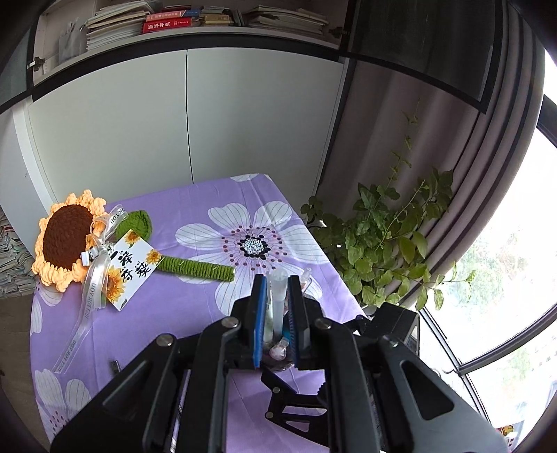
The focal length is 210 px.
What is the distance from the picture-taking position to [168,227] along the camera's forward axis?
1.161ft

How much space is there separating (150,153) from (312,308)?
64.0 cm

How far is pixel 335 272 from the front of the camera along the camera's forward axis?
1.101 ft

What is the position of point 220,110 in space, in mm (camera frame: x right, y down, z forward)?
(-171, -341, 540)

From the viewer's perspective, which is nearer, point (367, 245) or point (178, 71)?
point (178, 71)

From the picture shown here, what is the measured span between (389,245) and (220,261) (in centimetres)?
49.8

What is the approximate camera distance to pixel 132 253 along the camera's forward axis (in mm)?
266

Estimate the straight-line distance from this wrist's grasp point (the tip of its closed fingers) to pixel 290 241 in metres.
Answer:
0.244

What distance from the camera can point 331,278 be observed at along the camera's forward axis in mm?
327

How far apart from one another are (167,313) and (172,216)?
0.194 meters

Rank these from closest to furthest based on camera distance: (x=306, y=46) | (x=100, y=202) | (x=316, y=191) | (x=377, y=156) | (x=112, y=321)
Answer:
(x=112, y=321) → (x=100, y=202) → (x=306, y=46) → (x=377, y=156) → (x=316, y=191)

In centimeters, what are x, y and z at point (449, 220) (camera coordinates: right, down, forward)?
(50.5, -2.2, 48.8)

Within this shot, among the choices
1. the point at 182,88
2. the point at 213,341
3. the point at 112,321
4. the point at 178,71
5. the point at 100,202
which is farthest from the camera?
the point at 182,88

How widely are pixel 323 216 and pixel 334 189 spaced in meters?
0.298

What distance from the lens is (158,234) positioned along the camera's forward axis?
0.339 meters

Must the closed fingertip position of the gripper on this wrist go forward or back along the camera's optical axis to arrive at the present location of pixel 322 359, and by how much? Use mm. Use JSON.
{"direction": "back", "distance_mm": 64}

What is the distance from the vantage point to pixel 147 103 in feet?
1.370

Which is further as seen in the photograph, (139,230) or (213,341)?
(139,230)

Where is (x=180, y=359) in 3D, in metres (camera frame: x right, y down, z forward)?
(-0.036, 0.048, 0.061)

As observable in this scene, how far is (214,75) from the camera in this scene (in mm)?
454

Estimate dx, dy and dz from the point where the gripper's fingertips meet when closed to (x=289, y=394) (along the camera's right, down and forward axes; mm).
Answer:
(9, 116, 19)

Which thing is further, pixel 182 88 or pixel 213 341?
pixel 182 88

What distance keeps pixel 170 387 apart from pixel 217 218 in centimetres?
35.7

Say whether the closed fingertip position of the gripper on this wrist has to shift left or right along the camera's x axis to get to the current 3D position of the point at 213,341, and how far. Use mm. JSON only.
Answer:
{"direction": "left", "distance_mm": 23}

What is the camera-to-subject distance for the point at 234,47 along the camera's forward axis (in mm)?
416

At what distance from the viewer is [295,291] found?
102mm

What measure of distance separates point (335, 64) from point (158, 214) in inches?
27.86
